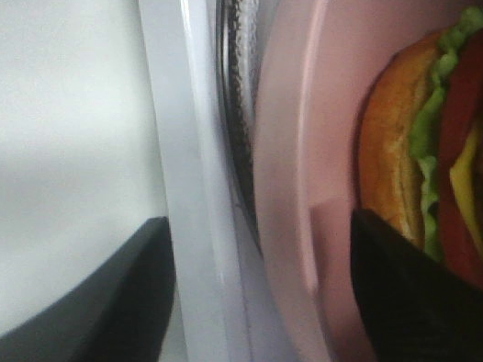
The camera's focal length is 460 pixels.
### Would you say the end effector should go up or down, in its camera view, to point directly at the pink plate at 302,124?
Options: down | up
up

